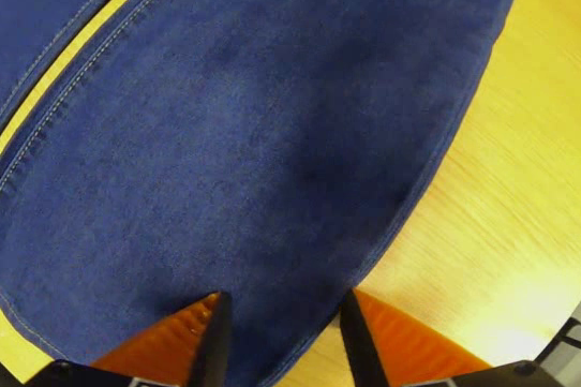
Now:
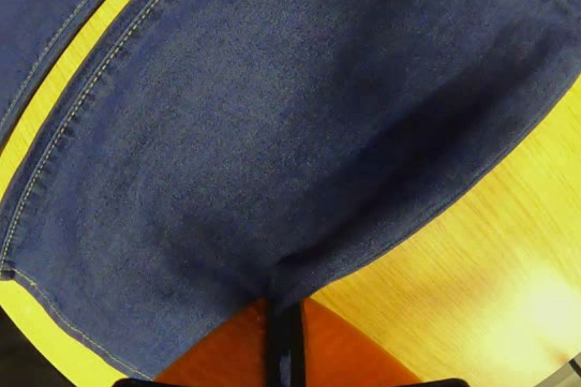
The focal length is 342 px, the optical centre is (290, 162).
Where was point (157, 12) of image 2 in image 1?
[126, 32]
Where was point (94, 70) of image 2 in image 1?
[70, 91]
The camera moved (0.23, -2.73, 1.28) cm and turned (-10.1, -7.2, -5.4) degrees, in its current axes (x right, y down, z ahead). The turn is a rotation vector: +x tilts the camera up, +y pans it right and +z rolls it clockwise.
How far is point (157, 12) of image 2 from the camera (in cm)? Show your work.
Same point in image 1: (126, 32)
Lens distortion: too large to triangulate
Depth ≈ 12.4 cm
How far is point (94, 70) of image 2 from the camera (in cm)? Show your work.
Same point in image 1: (70, 91)
Lens distortion: too large to triangulate
Depth ≈ 13.0 cm
